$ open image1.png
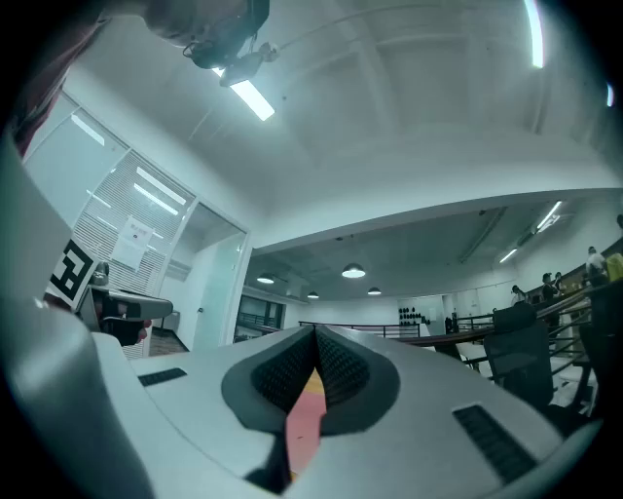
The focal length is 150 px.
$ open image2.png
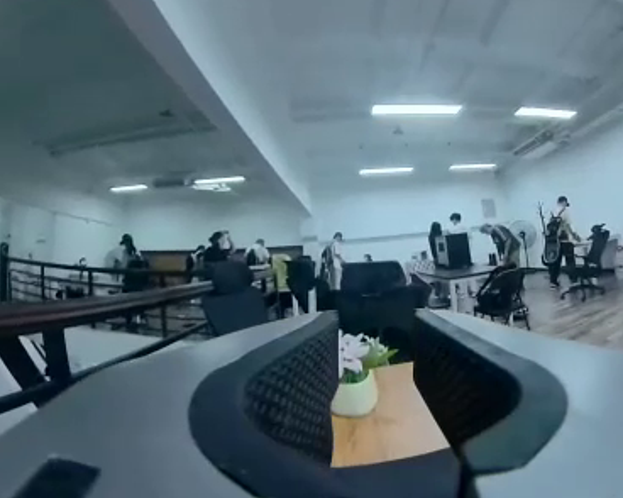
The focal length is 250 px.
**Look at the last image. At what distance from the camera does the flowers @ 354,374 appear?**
0.59 m or so.

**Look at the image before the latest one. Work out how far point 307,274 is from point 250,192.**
The distance is about 4.02 m.

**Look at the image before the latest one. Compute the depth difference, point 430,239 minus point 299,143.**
Point 430,239 is farther by 1.36 m.

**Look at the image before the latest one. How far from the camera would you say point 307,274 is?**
5.85 m, roughly.

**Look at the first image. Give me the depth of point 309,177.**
2.52 m.

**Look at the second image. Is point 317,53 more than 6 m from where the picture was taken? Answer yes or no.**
no

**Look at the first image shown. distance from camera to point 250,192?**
Its depth is about 2.50 m.

